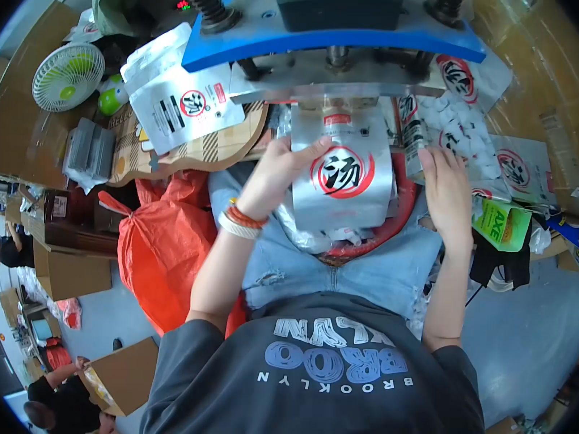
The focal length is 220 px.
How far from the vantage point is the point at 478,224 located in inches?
13.24

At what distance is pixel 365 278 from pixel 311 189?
0.916 ft

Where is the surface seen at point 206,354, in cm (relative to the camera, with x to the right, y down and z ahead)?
(-10.5, 17.3, 22.6)

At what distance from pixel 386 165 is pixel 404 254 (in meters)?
0.265

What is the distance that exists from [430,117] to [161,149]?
1.605ft

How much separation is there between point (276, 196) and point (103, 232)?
5.492ft

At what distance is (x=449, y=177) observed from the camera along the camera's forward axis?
21.1cm

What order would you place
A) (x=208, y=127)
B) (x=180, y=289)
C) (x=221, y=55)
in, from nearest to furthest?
(x=221, y=55), (x=208, y=127), (x=180, y=289)

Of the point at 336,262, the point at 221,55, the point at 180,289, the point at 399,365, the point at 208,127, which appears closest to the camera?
the point at 221,55

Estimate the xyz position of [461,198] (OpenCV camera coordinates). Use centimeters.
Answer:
(20.5, -2.0, 20.5)

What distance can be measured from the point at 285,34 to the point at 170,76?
32.4 cm

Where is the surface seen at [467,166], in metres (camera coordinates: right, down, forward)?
(0.294, -0.083, 0.272)

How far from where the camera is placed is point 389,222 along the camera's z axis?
546mm

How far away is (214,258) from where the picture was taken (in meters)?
0.296

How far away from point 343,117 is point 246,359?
0.332m

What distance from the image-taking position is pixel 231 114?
1.158 ft

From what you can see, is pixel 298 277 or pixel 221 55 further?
pixel 298 277

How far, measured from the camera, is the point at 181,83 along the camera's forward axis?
31.7cm

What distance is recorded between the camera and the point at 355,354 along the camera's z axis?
23.4cm

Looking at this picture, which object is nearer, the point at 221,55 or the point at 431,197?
the point at 221,55

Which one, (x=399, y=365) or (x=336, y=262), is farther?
(x=336, y=262)

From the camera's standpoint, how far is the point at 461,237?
0.670ft

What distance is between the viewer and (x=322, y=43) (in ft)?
0.363
